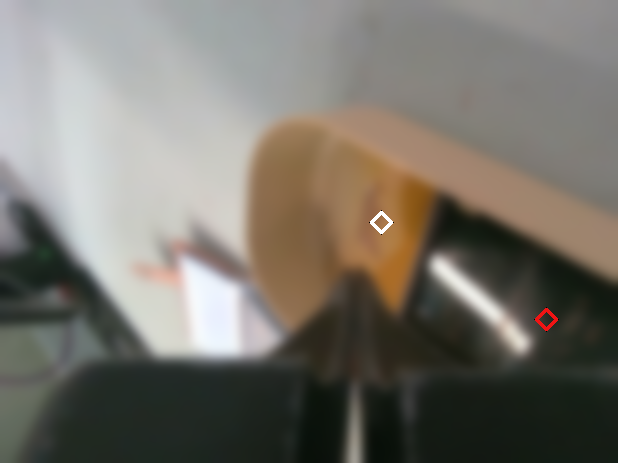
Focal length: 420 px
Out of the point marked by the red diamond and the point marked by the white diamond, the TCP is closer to the point marked by the white diamond.
